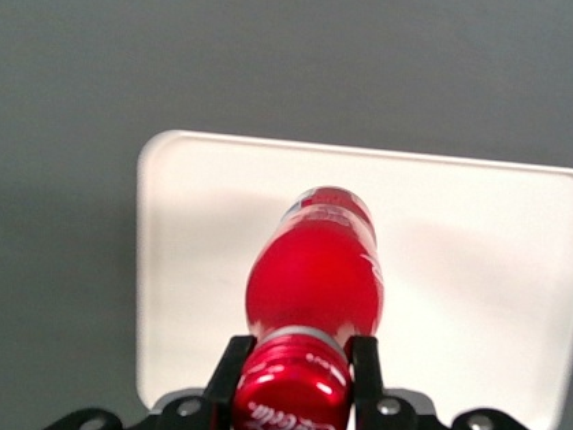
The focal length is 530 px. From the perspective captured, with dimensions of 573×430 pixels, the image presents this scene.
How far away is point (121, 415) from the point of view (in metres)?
0.506

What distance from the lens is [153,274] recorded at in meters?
0.464

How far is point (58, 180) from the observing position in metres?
0.446

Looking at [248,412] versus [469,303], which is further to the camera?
[469,303]

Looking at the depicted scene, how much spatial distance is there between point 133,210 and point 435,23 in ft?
0.943

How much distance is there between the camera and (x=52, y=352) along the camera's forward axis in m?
0.492

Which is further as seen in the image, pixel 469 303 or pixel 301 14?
pixel 469 303

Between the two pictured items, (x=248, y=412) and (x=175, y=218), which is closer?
(x=248, y=412)

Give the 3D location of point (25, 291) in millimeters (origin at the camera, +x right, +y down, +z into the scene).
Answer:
(-225, 65, 477)

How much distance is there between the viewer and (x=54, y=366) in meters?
0.496

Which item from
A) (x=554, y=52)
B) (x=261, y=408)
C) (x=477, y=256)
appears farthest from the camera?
(x=477, y=256)

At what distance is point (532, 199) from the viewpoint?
42.7 centimetres

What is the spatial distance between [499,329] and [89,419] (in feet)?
1.388

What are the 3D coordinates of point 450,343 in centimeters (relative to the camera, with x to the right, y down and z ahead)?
(14.7, 11.4, 46.7)

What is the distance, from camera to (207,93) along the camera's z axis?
419 millimetres

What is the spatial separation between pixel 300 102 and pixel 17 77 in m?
0.223

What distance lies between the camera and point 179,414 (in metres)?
0.111

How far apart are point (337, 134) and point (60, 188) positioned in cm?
23.2

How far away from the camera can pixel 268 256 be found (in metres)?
0.180

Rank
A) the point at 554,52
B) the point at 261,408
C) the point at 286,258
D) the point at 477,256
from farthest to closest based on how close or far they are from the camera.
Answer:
the point at 477,256 → the point at 554,52 → the point at 286,258 → the point at 261,408

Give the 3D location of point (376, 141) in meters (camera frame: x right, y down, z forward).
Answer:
(0.074, -0.060, 0.422)

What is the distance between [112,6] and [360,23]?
190 mm

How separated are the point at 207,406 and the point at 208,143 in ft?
1.089
